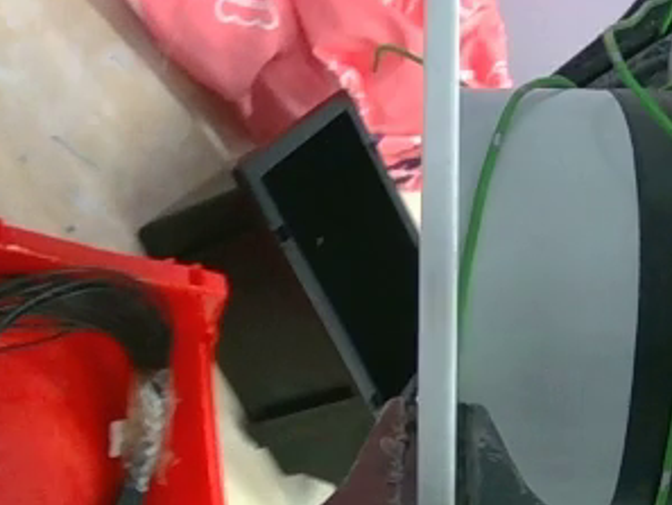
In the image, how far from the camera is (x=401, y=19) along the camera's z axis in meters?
0.52

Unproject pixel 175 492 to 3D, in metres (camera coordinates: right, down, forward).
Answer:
(-0.065, 0.099, 0.407)

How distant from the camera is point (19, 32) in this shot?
456mm

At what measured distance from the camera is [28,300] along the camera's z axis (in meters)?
0.32

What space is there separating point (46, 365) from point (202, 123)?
7.30 inches

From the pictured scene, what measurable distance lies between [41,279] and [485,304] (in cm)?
20.8

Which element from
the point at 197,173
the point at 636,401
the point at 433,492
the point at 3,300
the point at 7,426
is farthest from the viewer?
the point at 197,173

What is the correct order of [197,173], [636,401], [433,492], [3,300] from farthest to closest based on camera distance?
[197,173], [3,300], [636,401], [433,492]

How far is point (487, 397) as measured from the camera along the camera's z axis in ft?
0.49

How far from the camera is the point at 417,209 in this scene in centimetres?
64.2

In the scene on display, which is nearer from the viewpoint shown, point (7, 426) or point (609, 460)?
point (609, 460)

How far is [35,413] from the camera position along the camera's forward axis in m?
0.39

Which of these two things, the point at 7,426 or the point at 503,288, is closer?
the point at 503,288

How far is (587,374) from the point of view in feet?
0.49

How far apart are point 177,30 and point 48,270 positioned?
0.22 meters

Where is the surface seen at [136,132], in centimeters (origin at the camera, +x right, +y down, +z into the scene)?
(-9.6, -5.8, 49.6)

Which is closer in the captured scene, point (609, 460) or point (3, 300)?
point (609, 460)

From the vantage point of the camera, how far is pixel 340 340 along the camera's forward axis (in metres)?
0.45

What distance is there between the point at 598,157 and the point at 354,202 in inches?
15.02

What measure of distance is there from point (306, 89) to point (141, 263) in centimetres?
20.6

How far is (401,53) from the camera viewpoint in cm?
52.7

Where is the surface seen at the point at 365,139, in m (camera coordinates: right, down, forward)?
(0.017, -0.059, 0.519)

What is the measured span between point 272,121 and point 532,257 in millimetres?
407
